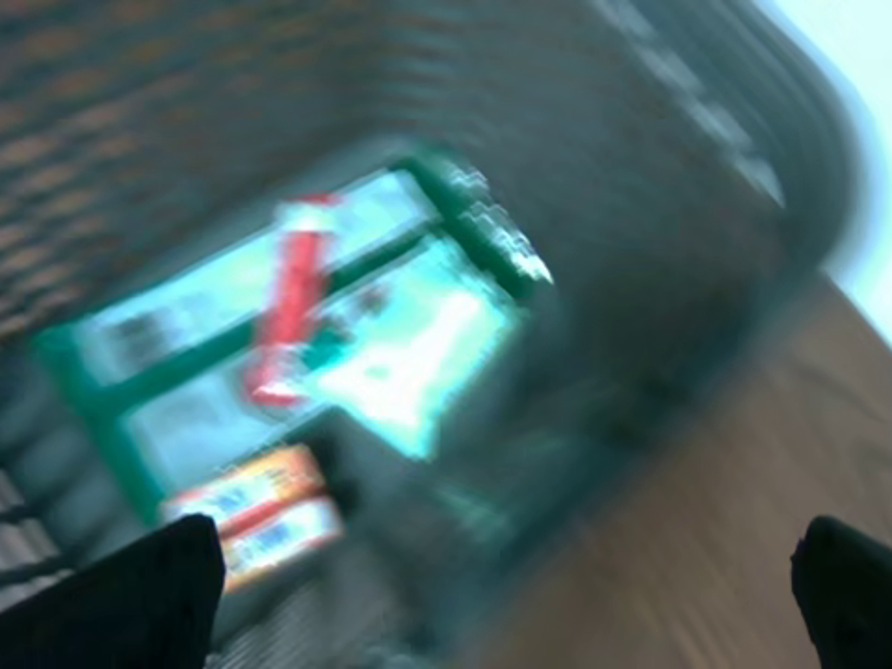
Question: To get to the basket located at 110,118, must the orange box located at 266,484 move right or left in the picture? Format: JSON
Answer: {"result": "left"}

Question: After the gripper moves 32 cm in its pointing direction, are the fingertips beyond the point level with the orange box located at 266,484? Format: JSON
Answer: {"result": true}

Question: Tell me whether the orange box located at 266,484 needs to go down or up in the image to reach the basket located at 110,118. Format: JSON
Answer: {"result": "up"}

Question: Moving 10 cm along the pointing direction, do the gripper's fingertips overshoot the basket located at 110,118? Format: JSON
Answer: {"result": false}

